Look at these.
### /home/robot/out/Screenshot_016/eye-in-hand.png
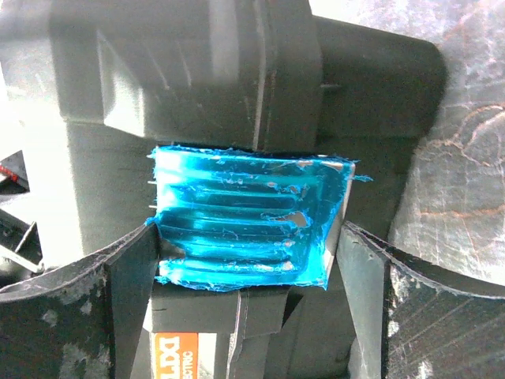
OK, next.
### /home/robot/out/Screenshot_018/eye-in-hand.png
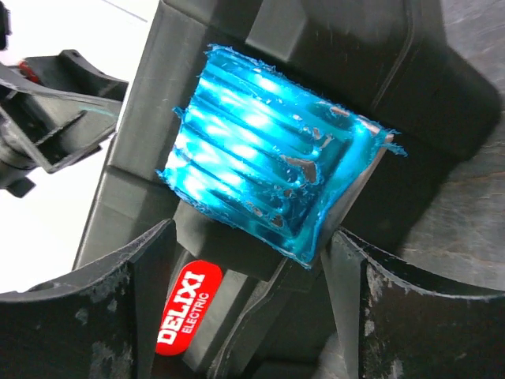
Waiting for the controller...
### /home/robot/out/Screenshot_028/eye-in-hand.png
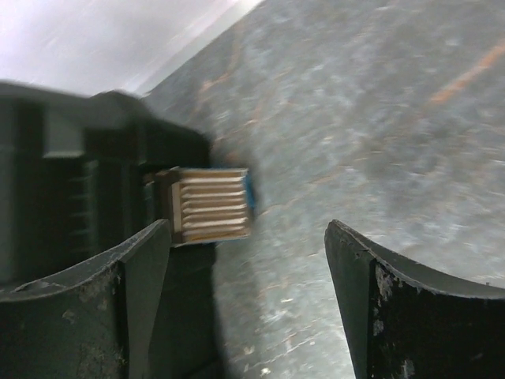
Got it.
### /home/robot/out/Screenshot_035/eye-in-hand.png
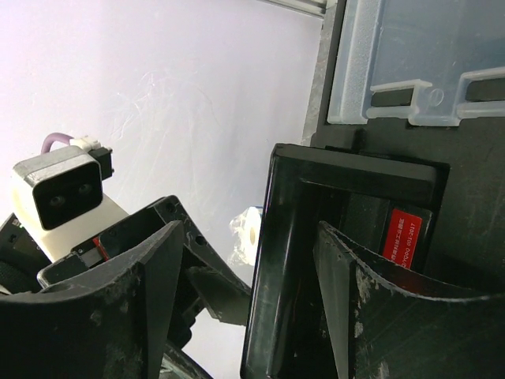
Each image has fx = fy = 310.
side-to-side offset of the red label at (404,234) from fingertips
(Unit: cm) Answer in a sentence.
The lateral offset of the red label at (404,234) from the gripper fingertips is 5.9 centimeters right.
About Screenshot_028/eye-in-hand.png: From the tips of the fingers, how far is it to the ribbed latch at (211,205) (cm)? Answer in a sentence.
Measured from the fingertips, the ribbed latch at (211,205) is 13.4 centimeters away.
